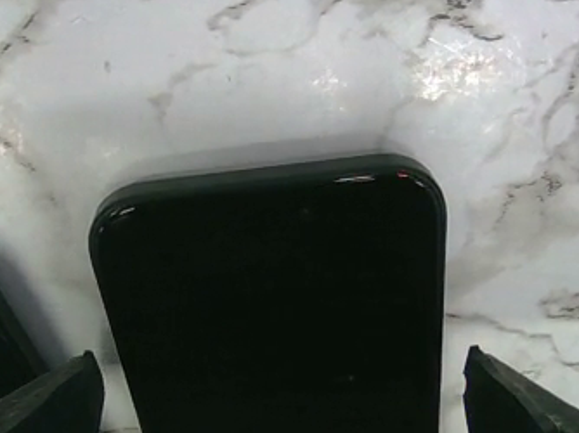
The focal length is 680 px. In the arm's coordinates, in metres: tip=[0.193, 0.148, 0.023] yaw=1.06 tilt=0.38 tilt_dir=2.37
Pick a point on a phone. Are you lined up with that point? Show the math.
Phone: pixel (269, 383)
Going straight down, the gripper lands at: (280, 358)
Gap right in the image ~ -0.002 m
Gap up in the image ~ -0.007 m
Image right, in the arm's axes = (cos(yaw), sin(yaw)) = (cos(1.06), sin(1.06)) = (0.489, 0.872)
Image up, in the arm's axes = (-sin(yaw), cos(yaw)) = (-0.872, 0.489)
Move = gap right * image right + gap up * image up = -0.002 * (0.489, 0.872) + (-0.007) * (-0.872, 0.489) = (0.005, -0.005) m
Target = tip + move = (0.193, 0.148) + (0.005, -0.005) = (0.198, 0.143) m
Distance to move = sqrt(0.005**2 + (-0.005)**2) = 0.007 m
Lined up (within 0.02 m)? 0.007 < 0.02, so yes
